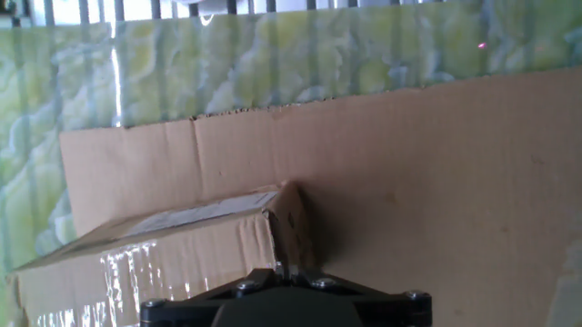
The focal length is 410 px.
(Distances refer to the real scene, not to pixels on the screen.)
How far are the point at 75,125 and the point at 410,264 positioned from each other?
0.37 metres

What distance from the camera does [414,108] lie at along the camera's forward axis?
380 mm

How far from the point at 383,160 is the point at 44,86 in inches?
14.08

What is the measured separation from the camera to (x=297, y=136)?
39.5cm

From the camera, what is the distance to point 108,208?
0.43m

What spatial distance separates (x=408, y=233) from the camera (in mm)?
389

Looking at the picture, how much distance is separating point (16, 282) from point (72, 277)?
43 mm

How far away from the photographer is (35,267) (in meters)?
0.29

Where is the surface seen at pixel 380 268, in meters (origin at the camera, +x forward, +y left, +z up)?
(0.395, -0.083, -0.104)

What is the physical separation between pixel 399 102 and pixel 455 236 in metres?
0.14

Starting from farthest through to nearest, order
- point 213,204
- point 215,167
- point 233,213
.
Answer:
point 215,167, point 213,204, point 233,213

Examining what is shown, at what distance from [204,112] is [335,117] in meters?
0.13

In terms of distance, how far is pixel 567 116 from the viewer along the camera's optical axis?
0.36m

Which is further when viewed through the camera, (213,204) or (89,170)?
(89,170)

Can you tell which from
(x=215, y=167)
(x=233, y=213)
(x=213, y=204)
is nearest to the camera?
(x=233, y=213)

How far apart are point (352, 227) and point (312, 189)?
0.05 m

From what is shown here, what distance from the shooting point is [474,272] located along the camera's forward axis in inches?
15.10

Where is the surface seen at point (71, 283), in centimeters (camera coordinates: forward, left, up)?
(28.1, 15.1, -8.4)

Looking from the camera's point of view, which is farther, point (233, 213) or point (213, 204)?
point (213, 204)

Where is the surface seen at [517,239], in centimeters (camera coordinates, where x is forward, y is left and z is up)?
(37.5, -20.4, -7.2)

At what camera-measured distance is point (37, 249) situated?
1.488 feet

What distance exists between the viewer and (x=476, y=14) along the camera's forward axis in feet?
1.21

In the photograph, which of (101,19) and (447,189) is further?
(101,19)
